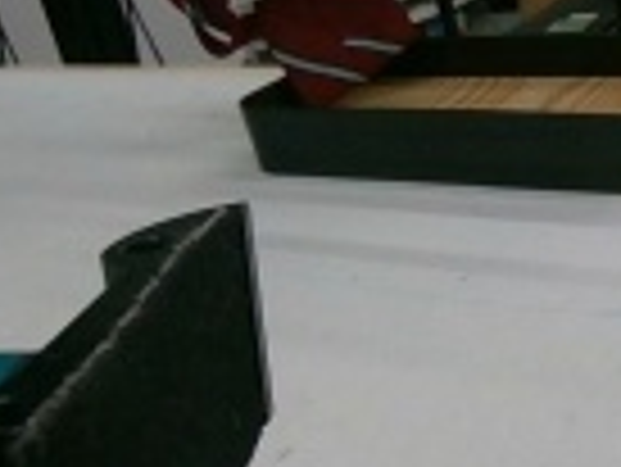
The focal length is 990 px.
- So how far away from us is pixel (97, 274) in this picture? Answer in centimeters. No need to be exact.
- 38cm from the camera.
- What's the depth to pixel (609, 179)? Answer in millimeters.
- It's 336mm away.
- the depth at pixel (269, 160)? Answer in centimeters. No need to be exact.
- I'd estimate 43cm.
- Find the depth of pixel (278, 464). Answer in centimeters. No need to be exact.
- About 25cm from the camera.
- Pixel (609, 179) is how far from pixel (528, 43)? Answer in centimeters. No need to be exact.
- It comes to 13cm.
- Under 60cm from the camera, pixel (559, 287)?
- yes
